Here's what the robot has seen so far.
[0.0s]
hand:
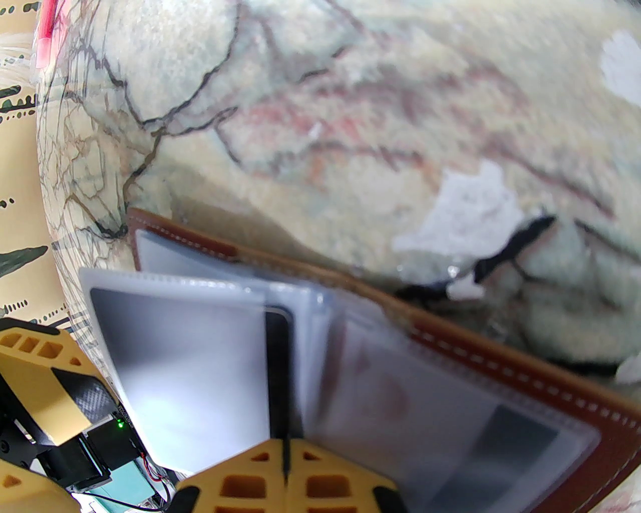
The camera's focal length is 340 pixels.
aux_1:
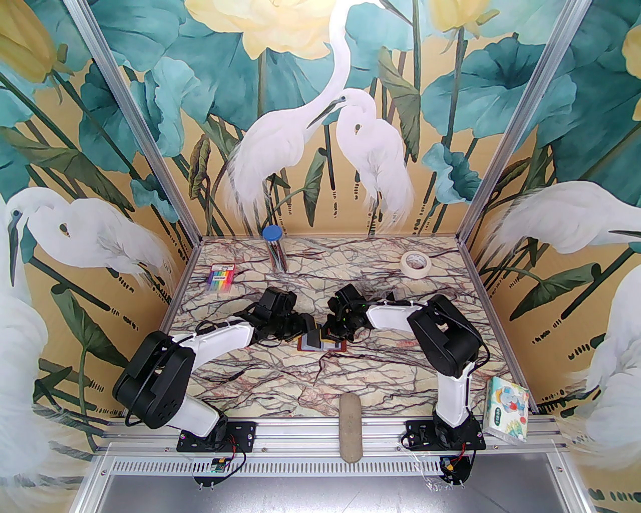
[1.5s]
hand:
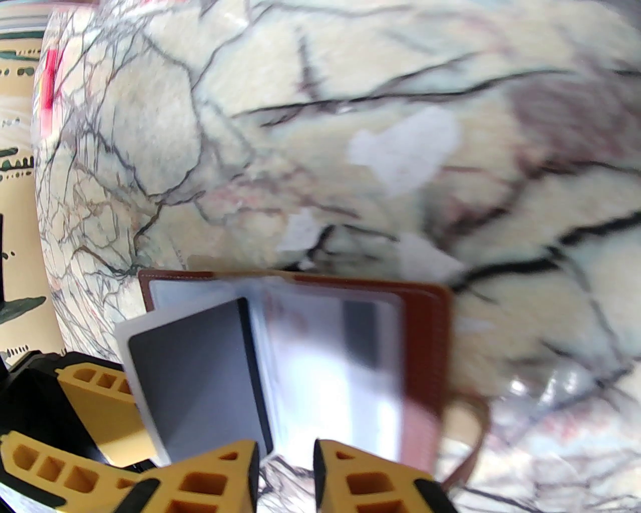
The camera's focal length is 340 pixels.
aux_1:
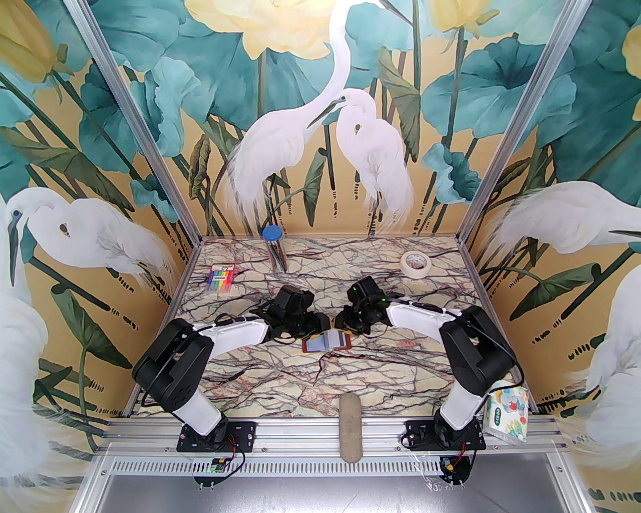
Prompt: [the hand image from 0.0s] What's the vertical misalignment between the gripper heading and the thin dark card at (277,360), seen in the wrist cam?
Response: 1.2 in up

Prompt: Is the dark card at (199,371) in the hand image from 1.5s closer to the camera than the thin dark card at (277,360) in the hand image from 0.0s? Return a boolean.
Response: false

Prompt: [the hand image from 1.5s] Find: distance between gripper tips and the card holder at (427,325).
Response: 1.9 in

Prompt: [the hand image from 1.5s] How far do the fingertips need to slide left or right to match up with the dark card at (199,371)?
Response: 1.4 in to the left

